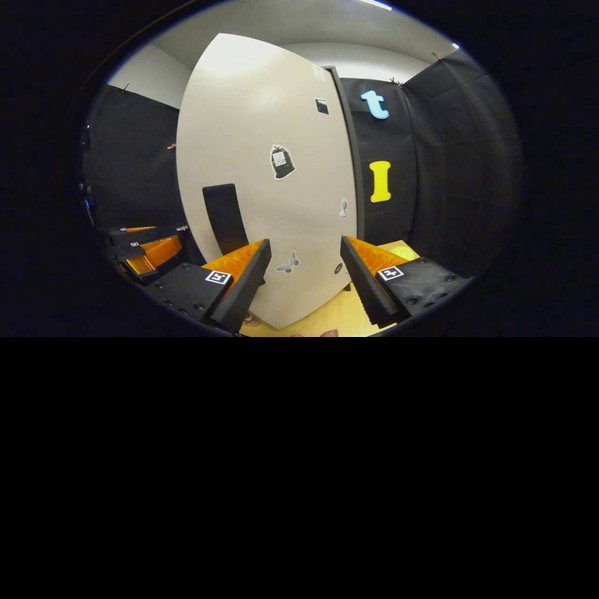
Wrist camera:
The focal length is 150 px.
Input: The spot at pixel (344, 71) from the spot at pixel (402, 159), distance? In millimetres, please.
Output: approximately 769mm
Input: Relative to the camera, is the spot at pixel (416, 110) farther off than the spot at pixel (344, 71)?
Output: no
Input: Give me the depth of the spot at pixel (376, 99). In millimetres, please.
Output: approximately 739mm
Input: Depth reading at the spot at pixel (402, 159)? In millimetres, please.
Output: approximately 733mm
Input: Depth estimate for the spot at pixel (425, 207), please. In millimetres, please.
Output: approximately 637mm
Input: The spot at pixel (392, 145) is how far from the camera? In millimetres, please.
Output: approximately 738mm
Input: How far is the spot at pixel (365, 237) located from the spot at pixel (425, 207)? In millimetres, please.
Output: approximately 434mm
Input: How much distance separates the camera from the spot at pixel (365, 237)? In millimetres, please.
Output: approximately 773mm
